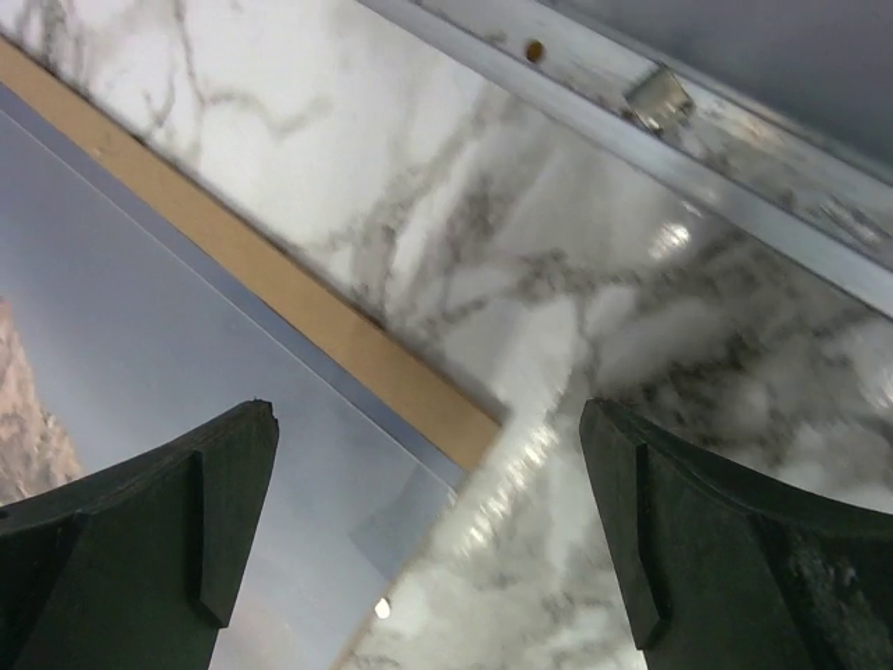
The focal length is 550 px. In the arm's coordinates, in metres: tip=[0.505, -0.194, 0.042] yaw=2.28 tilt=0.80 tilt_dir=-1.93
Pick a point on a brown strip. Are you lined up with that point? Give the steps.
Brown strip: at (392, 373)
Spot straight below the gripper: (463, 388)
Offset right in the picture ≈ -0.025 m
Offset up in the picture ≈ 0.003 m
Picture right, in the arm's axes = (cos(yaw), sin(yaw)) = (cos(2.28), sin(2.28)) = (-0.651, 0.759)
Picture up, in the arm's axes = (-sin(yaw), cos(yaw)) = (-0.759, -0.651)
Move = offset right * picture right + offset up * picture up = -0.025 * (-0.651, 0.759) + 0.003 * (-0.759, -0.651) = (0.014, -0.021) m
Target = tip + move = (0.505, -0.194) + (0.014, -0.021) = (0.519, -0.215) m
Length of the move = sqrt(0.014^2 + (-0.021)^2) = 0.025 m
Lined up (within 0.02 m)? 0.025 >= 0.02, so no
